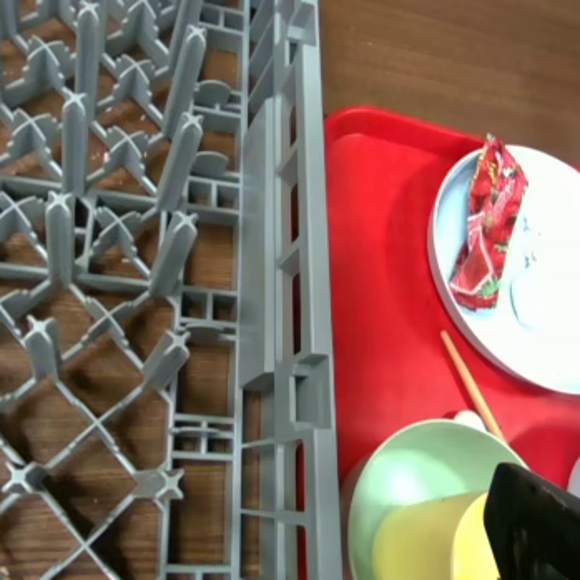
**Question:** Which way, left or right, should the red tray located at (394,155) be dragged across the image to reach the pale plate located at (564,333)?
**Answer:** right

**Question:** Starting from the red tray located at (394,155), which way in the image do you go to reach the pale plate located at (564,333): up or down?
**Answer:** down

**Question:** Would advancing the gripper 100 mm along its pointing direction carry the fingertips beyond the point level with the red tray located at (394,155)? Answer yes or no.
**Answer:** no

